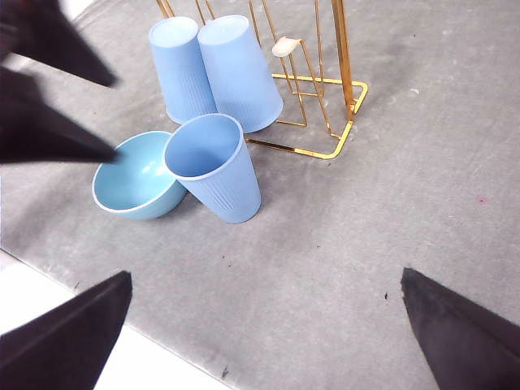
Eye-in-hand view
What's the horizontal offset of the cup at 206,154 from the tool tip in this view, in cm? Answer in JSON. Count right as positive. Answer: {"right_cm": -6.4}
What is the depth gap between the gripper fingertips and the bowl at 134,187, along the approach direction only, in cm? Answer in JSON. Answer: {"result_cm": 34.3}
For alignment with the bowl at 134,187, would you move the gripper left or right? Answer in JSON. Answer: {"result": "left"}
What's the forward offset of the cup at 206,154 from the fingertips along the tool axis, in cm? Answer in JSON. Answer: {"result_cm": 27.5}
